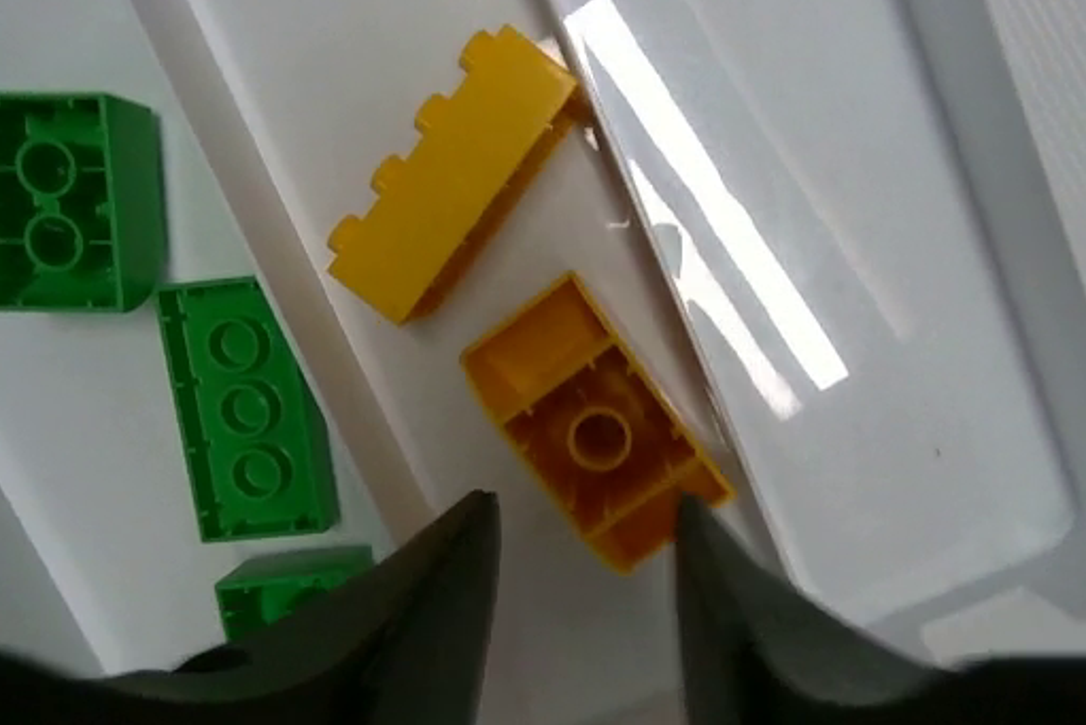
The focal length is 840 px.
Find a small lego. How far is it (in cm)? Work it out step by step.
Position in the image: (251, 428)
Opposite edges: (225, 281), (272, 534)
Apparent size = sqrt((272 - 225)^2 + (534 - 281)^2) = 257 px
Real size ≈ 6.3 cm
Distance from the camera = focal length * real size / apparent size = 840 * 6.3 / 257 = 20.6 cm
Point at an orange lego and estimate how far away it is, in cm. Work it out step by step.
Position in the image: (555, 375)
Opposite edges: (534, 469), (651, 384)
Apparent size = sqrt((651 - 534)^2 + (469 - 384)^2) = 145 px
Real size ≈ 3.0 cm
Distance from the camera = focal length * real size / apparent size = 840 * 3.0 / 145 = 17.4 cm
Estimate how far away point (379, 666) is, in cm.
7.7
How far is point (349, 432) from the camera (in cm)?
19.6
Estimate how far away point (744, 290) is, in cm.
20.6
